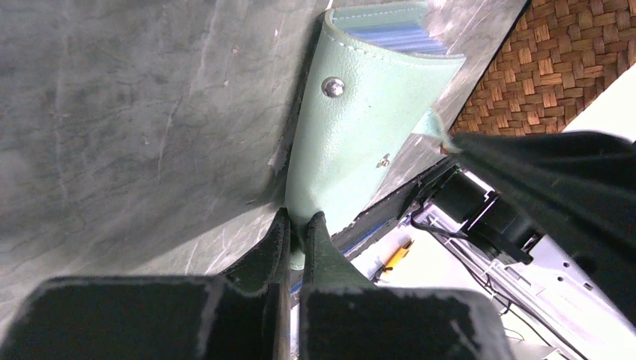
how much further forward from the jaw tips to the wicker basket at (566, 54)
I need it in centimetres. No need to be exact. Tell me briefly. Roughly 14 centimeters.
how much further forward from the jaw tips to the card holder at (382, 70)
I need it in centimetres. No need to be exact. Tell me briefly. Roughly 1 centimeter.
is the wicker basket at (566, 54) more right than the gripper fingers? yes
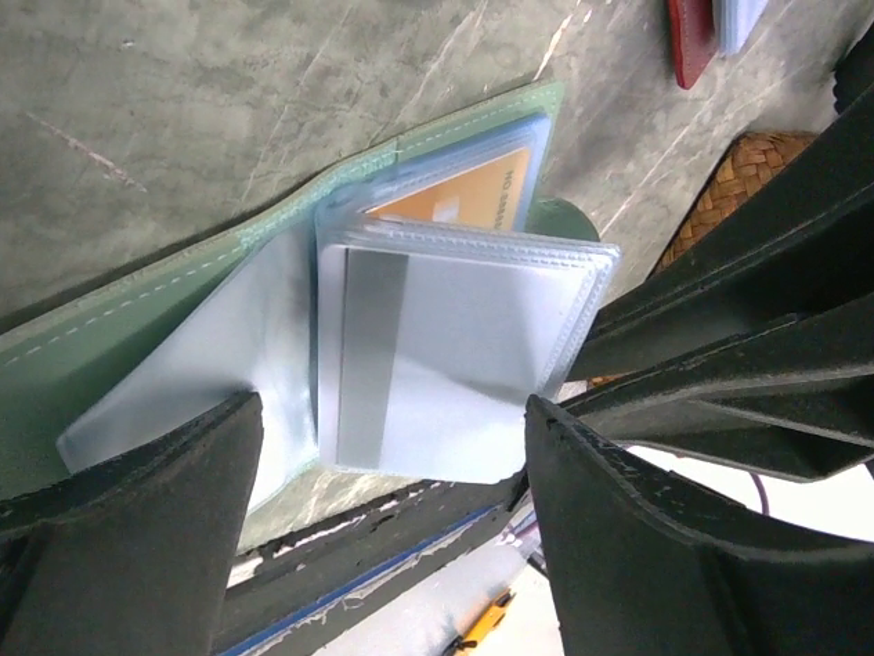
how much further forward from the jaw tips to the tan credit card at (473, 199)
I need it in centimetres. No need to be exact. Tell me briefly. Roughly 5 centimeters.
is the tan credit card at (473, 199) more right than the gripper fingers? yes
